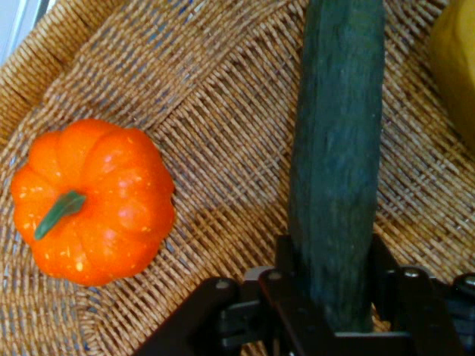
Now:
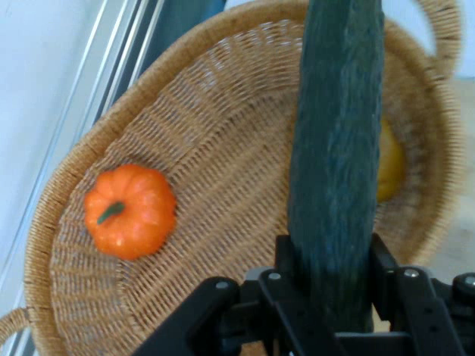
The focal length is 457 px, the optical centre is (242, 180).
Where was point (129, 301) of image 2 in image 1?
[103, 344]
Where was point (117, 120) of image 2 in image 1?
[61, 37]
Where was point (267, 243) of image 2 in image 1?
hidden
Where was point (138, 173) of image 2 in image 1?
[105, 137]
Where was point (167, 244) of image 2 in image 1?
[161, 252]
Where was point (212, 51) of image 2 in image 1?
out of view
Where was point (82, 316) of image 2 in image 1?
out of view
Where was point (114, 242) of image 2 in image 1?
[69, 264]
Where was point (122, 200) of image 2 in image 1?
[80, 188]
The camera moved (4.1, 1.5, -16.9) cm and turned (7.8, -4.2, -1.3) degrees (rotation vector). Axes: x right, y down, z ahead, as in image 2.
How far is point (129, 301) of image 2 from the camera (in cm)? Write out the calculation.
Match in image 1: (103, 344)
Lens distortion: small
Corrected for the turn = (103, 344) rotated by (-7.8, 4.2, 1.3) degrees = (127, 411)
Disparity in y = 411 - 301 = 110 px
Pixels from centre = 411 - 180 = 231 px
Depth = (focal length * move down - pixels from centre * move ahead) / disparity = (457 * 1.5 - 231 * (-16.9)) / 110 = (685.5 - (-3903.9)) / 110 = 4589.4 / 110 = 41.7 cm
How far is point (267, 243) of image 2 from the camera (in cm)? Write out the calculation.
Match in image 1: hidden, so can't triangulate
Estimated depth: about 38.7 cm
